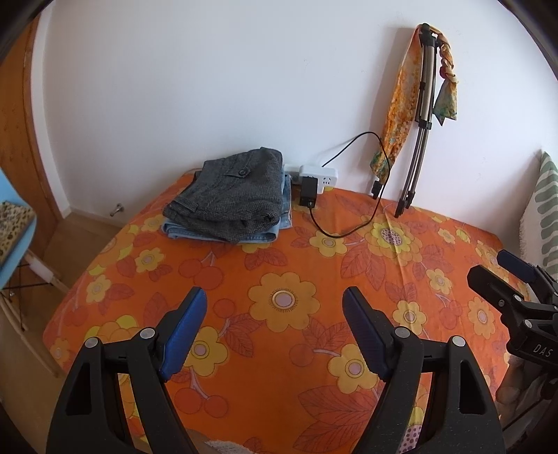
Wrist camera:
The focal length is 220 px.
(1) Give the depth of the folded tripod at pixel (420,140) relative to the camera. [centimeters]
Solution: The folded tripod at pixel (420,140) sits about 37 cm away.
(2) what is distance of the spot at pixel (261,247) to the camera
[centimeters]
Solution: Around 39 cm.
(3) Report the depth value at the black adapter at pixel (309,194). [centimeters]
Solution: Close to 47 cm.
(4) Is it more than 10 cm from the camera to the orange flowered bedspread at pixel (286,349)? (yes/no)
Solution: yes
